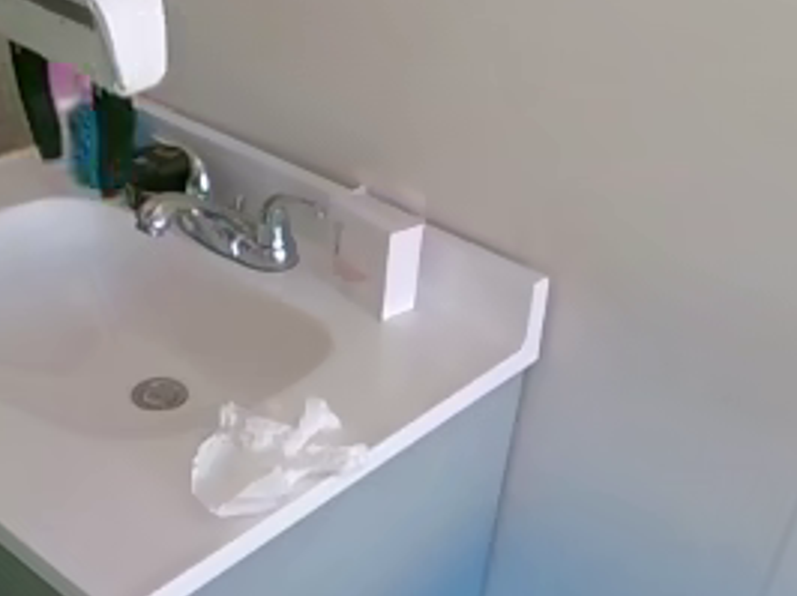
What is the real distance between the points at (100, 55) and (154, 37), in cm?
3.9
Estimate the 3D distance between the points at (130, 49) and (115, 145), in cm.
9.9
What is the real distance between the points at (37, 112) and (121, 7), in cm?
17.8
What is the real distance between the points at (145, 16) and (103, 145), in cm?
11.1
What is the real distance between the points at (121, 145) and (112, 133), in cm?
1.5
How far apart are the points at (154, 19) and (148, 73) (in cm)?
3.5
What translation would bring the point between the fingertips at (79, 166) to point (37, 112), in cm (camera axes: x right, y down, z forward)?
-3.3, -4.2, 0.0
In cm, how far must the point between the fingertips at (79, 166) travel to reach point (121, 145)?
6.3
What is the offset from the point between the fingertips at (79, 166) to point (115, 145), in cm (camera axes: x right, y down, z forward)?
3.5, -0.5, -5.3
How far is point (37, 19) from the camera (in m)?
0.83
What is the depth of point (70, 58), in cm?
82.2
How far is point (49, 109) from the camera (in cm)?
92.0
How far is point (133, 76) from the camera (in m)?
0.79
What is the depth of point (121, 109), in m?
0.84
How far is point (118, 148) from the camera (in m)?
0.86
